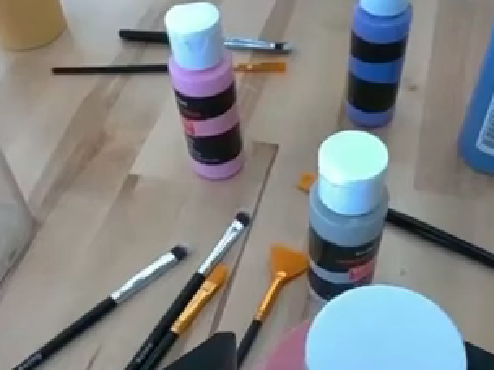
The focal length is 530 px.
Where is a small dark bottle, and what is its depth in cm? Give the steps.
Position in the image: (376, 41)
Edge pixels: (352, 44), (405, 48)
Apparent size = √((405 - 352)² + (48 - 44)²) = 53 px
True size ≈ 3.1 cm
Depth = focal length × true size / apparent size = 530 × 3.1 / 53 = 31.0 cm
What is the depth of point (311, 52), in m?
0.394
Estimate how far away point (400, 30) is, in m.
0.293
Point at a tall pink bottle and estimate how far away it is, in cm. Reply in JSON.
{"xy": [199, 62], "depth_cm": 25.7}
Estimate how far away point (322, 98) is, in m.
0.366
